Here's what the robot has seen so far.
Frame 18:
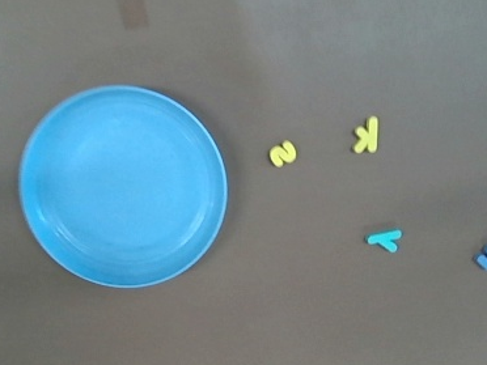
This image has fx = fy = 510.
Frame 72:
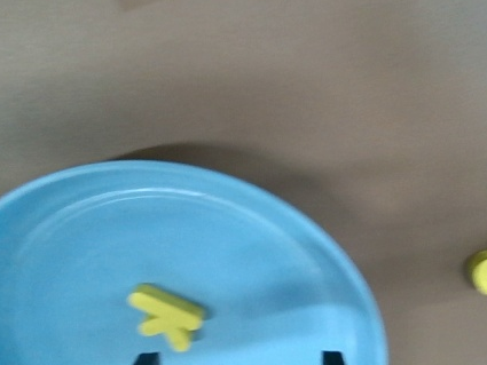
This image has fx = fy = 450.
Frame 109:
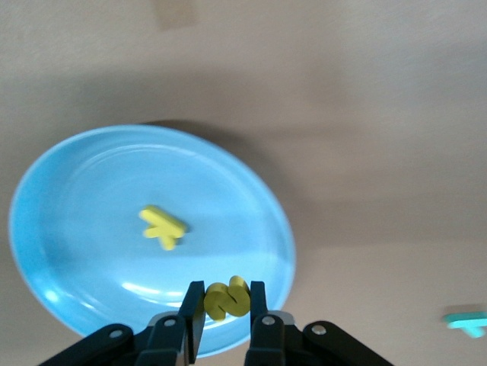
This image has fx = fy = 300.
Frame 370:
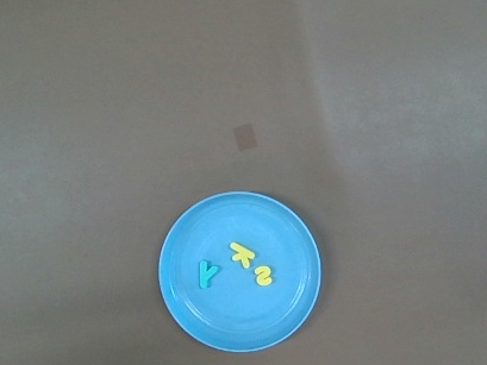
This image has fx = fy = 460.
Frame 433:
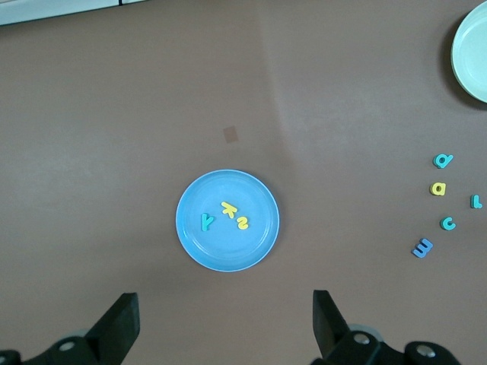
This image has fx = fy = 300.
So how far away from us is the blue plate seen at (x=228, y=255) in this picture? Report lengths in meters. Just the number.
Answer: 0.582
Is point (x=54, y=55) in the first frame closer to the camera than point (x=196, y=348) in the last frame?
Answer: Yes.
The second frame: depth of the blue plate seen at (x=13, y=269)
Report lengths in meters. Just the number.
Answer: 0.197
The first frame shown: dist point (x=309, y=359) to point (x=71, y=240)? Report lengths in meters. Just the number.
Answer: 0.288
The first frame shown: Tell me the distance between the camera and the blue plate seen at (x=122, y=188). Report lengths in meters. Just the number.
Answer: 0.496
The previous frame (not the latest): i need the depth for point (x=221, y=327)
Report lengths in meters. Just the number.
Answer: 0.571
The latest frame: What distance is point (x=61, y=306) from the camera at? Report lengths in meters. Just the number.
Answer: 0.603
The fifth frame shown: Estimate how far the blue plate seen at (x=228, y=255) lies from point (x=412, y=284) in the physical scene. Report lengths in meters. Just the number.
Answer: 0.373
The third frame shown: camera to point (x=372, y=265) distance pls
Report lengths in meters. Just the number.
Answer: 0.235
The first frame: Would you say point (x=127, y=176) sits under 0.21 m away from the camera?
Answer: No.
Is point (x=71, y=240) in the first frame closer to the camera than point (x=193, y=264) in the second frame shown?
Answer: No.
